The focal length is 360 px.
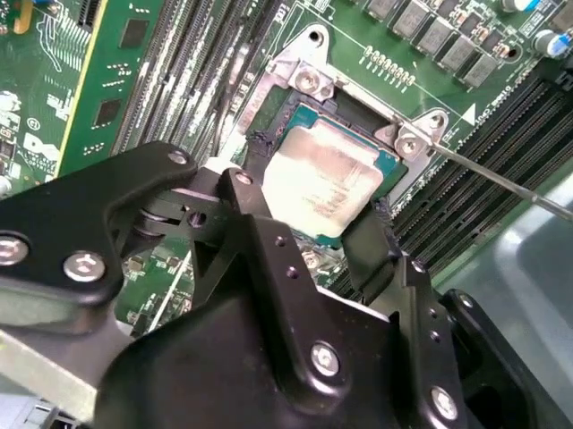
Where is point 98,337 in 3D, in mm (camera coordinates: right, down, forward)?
(-33, 22, 62)

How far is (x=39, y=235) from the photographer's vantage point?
62 mm

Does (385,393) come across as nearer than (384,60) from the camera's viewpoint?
Yes

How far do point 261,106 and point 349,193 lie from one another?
0.157ft

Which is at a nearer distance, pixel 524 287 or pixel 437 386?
pixel 437 386

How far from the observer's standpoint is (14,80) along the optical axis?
137 millimetres

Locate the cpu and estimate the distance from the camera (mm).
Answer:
[322,183], 138 mm

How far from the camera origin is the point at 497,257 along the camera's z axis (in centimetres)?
16.2

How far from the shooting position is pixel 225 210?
10.4cm

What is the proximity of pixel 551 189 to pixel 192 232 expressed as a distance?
15.1 centimetres

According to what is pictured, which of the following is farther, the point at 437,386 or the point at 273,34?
the point at 273,34

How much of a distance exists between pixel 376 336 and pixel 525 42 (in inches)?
4.46

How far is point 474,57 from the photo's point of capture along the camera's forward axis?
0.121 meters

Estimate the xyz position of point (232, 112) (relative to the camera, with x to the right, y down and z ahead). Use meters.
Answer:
(-0.020, -0.039, 0.138)

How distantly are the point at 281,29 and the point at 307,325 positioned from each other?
10.1 cm

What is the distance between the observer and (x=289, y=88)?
0.133 m

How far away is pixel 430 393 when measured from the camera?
6.9 cm

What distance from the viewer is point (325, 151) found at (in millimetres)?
134
